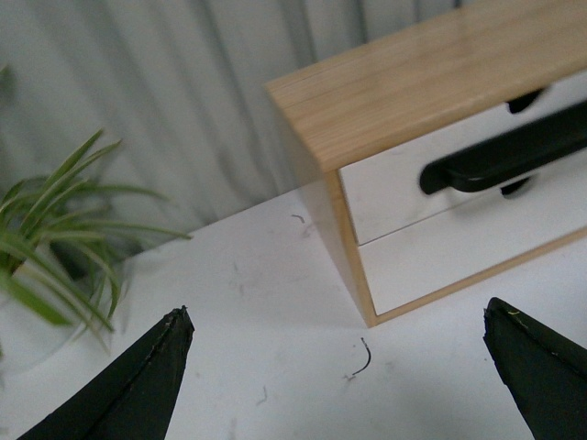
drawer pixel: (385, 189)
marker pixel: Not in this picture.
